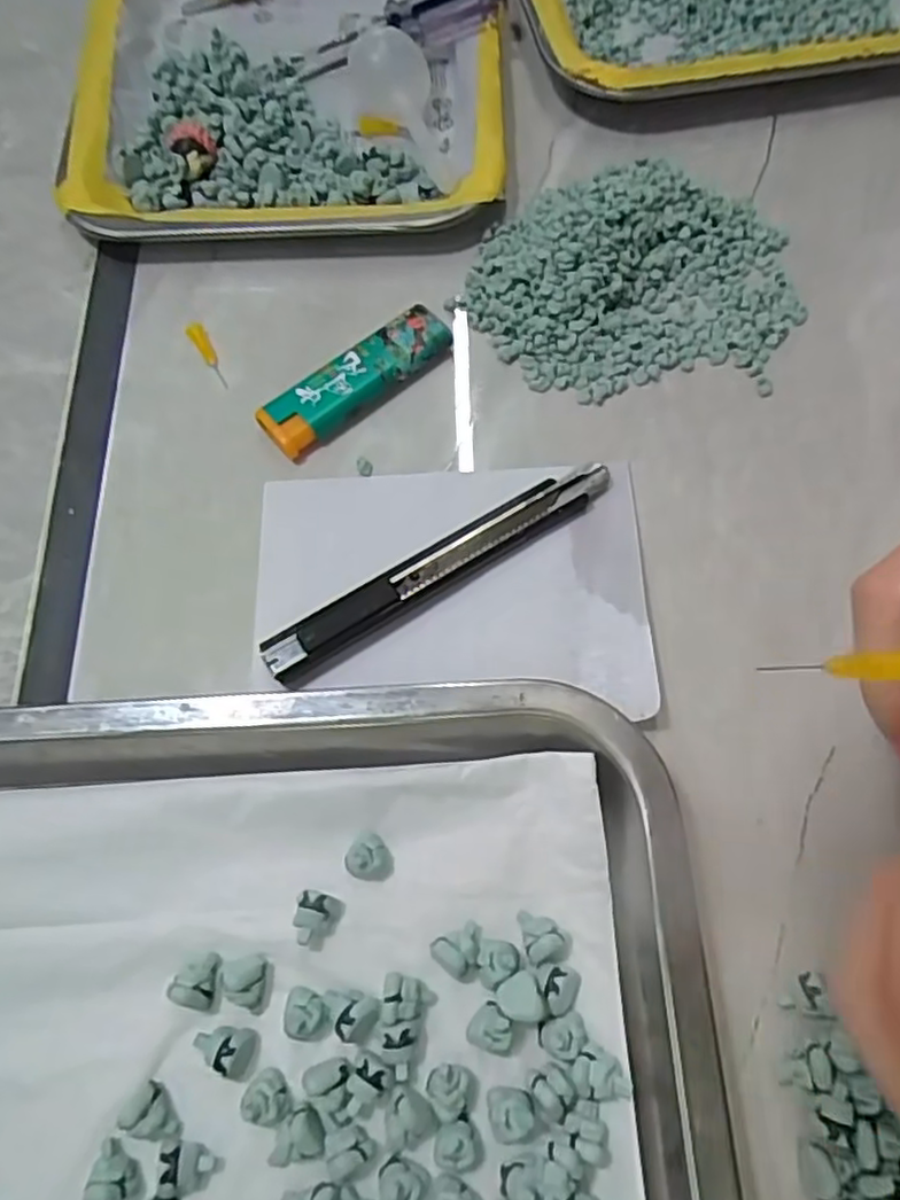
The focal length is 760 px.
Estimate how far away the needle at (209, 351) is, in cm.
30.6
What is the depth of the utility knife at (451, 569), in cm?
26.4
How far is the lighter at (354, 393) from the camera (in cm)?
29.4
